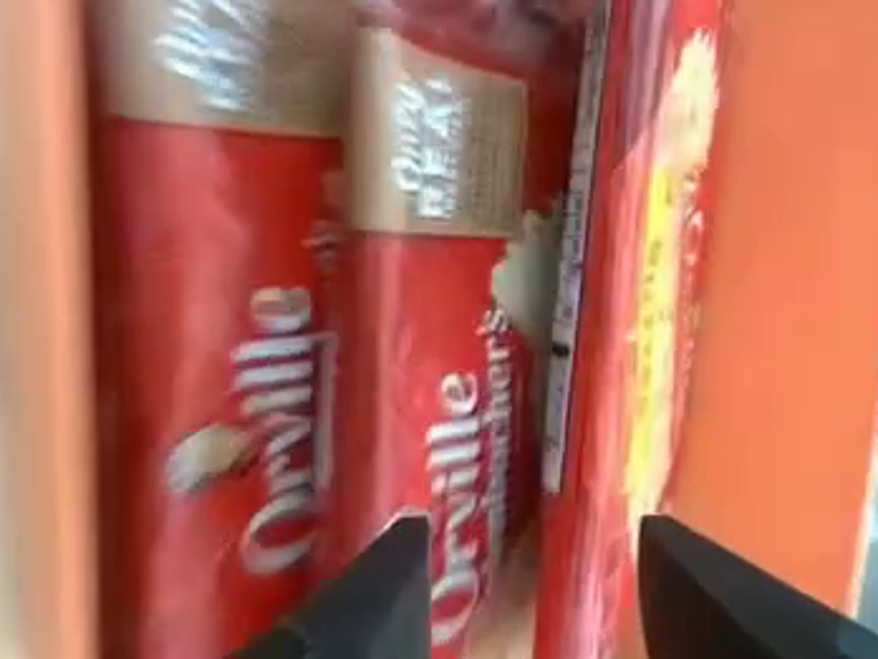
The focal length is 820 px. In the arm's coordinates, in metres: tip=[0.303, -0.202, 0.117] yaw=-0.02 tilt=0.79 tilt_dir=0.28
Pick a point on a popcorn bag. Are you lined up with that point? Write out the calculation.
Popcorn bag: pixel (649, 99)
Spot straight below the gripper: (365, 490)
Error right in the image ≈ 0.043 m
Error up in the image ≈ 0.066 m
Image right, in the arm's axes = (cos(yaw), sin(yaw)) = (cos(-0.02), sin(-0.02)) = (1.000, -0.020)
Image up, in the arm's axes = (-sin(yaw), cos(yaw)) = (0.020, 1.000)
Move = error right × image right + error up × image up = 0.043 × (1.000, -0.020) + 0.066 × (0.020, 1.000) = (0.044, 0.065) m
Goal = tip + move = (0.303, -0.202) + (0.044, 0.065) = (0.347, -0.137) m
Length of the move = √(0.044² + 0.065²) = 0.078 m
Lined up (within 0.02 m)? 0.078 ≥ 0.02, so no
